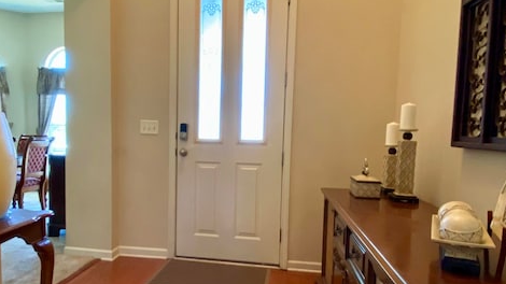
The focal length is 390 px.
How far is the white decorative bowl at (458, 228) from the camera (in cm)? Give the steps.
Edges: (438, 227), (483, 227)
Physical size ≈ 11.0 cm
Size in pixels = 483 - 438 = 45 px
Distance from the camera = focal length · physical size / size in pixels = 390 · 11.0 / 45 = 95.3 cm
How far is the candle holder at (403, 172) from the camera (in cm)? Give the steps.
Edges: (403, 131), (403, 203)
Physical size ≈ 36.5 cm
Size in pixels = 203 - 131 = 72 px
Distance from the camera = focal length · physical size / size in pixels = 390 · 36.5 / 72 = 197.7 cm
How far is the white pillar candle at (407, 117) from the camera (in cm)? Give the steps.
Edges: (408, 102), (408, 132)
Physical size ≈ 14.9 cm
Size in pixels = 132 - 102 = 30 px
Distance from the camera = focal length · physical size / size in pixels = 390 · 14.9 / 30 = 193.7 cm
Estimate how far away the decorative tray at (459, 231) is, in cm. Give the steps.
Edges: (430, 237), (494, 243)
Physical size ≈ 15.6 cm
Size in pixels = √((494 - 430)² + (243 - 237)²) = 64 px
Distance from the camera = focal length · physical size / size in pixels = 390 · 15.6 / 64 = 95.1 cm
